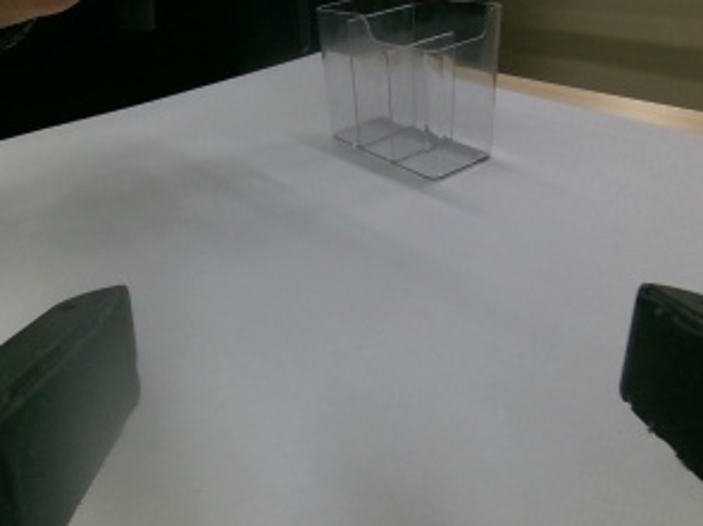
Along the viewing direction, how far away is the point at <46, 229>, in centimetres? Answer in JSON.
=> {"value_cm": 34.9}
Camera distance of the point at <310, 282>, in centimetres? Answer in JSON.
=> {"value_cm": 27.0}
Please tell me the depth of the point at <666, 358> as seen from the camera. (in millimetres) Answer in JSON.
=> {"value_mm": 80}
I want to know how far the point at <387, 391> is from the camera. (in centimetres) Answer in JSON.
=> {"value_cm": 20.5}
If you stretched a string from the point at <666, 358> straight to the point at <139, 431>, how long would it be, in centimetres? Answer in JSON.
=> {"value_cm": 18.6}
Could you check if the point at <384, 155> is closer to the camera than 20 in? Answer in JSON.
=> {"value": true}
